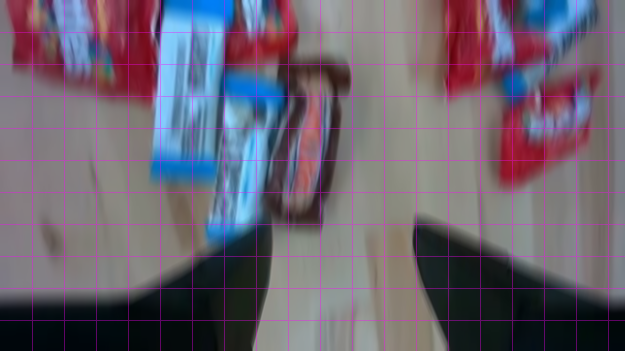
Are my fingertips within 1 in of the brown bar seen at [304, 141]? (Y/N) N.
